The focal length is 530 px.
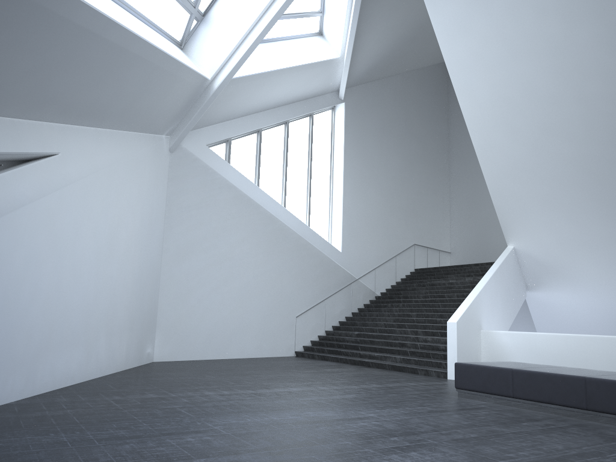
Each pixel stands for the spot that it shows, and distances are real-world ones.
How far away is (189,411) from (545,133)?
33.5 feet

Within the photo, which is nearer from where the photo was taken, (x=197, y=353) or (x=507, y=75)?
(x=507, y=75)

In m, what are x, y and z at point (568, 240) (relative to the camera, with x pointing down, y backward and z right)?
(0.28, -14.86, 7.25)

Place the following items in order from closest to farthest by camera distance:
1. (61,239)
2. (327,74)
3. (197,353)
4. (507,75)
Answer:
(61,239), (507,75), (197,353), (327,74)

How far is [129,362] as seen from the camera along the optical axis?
1174 centimetres

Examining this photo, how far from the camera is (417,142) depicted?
24672 mm

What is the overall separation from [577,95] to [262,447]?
9.86 meters

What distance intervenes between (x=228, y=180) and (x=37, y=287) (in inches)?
348

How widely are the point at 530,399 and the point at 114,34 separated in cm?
805

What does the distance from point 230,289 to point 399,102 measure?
501 inches

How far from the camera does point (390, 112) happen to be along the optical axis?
76.0 feet

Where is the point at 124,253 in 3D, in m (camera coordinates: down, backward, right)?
(0.47, -11.22, -3.85)

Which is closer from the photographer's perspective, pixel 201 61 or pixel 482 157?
pixel 201 61

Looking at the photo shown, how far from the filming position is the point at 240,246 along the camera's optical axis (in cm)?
1616

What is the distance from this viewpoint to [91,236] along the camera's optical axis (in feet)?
31.1

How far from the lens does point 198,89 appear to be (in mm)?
13075

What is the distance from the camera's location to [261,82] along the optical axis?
1544 cm

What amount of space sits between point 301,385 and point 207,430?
4329 millimetres

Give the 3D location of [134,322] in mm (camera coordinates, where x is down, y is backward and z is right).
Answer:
(2053, -12019, -3910)

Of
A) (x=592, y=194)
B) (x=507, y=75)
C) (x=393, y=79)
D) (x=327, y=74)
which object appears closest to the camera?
(x=507, y=75)

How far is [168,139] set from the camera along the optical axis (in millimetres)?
14391

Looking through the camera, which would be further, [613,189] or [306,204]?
[306,204]

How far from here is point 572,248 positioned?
49.1 ft
